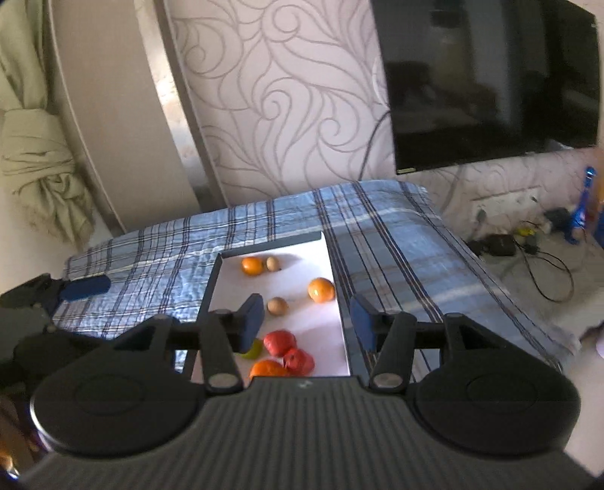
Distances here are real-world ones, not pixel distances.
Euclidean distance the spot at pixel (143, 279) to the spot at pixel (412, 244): 50.0 cm.
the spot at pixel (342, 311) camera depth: 33.4 cm.
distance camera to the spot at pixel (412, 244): 41.1 cm.
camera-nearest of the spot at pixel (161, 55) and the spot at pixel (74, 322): The spot at pixel (74, 322).
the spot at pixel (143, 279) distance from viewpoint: 48.6 cm.
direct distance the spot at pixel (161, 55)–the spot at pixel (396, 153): 59.7 cm.
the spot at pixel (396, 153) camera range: 62.3 cm.
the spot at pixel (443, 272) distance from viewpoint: 35.0 cm.
